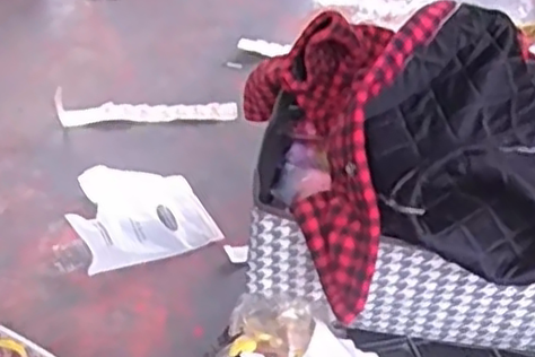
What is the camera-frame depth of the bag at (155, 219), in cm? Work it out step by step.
Edge pixels: (67, 221), (215, 222)
Real span parallel to the image plane ≈ 27.2 cm
Apparent span = √((215 − 67)² + (222 − 221)²) = 148 px
Focal length ≈ 750 px
Depth = focal length × real span ÷ apparent span = 750 × 27.2 ÷ 148 = 137.8 cm
